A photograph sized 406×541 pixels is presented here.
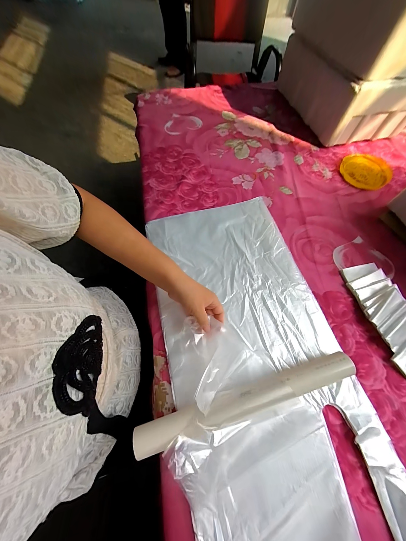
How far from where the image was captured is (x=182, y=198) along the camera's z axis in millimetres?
527

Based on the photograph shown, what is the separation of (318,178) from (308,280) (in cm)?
32.6

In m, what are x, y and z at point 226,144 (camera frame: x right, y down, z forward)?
(0.075, -0.397, 0.608)

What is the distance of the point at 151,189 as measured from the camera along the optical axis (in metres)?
0.54

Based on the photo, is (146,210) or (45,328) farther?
(146,210)

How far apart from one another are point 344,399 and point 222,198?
1.624 ft

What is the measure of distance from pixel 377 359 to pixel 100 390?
1.563 ft

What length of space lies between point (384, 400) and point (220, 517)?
0.32 meters

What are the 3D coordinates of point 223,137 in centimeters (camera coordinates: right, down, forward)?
(6.8, -42.9, 62.6)

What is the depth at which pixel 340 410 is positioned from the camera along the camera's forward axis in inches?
12.56

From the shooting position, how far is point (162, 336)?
37.4cm

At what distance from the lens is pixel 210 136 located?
62.2 cm

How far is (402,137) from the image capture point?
608mm

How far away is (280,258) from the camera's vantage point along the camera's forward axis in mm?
441

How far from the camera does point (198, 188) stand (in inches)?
21.19

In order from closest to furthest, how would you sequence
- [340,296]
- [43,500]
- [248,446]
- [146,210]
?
[43,500], [248,446], [340,296], [146,210]

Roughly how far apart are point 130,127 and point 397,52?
1734 mm

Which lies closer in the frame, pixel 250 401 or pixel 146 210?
pixel 250 401

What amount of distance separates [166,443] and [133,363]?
0.478 ft

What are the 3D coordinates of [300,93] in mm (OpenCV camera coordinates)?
(335, -606, 664)

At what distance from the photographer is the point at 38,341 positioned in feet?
0.61

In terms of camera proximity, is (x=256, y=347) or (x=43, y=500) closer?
(x=43, y=500)

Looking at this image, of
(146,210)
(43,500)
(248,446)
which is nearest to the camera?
(43,500)
